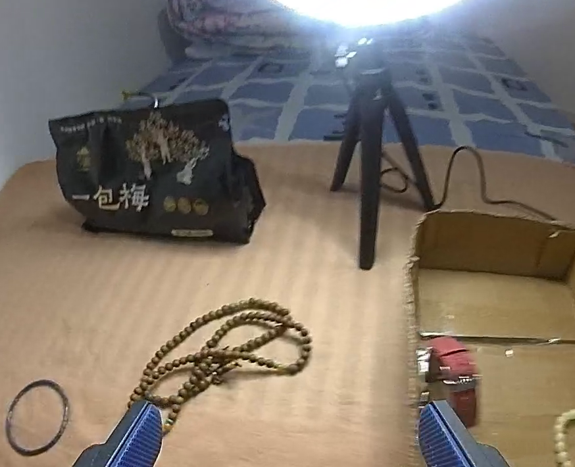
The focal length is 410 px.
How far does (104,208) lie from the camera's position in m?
0.432

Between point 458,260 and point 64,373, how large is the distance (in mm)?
367

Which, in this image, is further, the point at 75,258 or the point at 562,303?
the point at 75,258

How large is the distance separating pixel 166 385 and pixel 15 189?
0.512 m

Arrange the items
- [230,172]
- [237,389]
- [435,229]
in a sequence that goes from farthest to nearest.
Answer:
[230,172] → [435,229] → [237,389]

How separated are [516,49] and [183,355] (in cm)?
162.2

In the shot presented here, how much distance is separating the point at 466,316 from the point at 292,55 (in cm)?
90.2

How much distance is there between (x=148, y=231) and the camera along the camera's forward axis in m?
0.430

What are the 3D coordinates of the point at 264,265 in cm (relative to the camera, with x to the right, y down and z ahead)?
(-2.2, 3.0, 38.4)

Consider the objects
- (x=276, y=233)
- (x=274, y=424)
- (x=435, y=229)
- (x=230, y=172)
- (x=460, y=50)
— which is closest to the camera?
(x=274, y=424)

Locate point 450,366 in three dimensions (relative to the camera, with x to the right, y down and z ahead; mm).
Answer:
(96, 75, 213)

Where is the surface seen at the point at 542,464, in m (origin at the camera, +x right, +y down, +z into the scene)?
(0.172, 0.145, 0.197)

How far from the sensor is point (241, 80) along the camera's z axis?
87.7 centimetres

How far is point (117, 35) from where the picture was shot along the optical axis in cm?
86.5

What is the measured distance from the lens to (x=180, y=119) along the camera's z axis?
1.166 feet

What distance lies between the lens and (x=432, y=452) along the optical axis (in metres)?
0.094

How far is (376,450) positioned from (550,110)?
0.795 m

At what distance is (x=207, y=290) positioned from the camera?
366 mm

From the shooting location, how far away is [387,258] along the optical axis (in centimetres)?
37.8

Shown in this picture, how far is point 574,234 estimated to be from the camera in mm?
294

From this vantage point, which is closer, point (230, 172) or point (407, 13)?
point (407, 13)

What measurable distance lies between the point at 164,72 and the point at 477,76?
84.5cm

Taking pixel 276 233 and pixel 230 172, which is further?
pixel 276 233
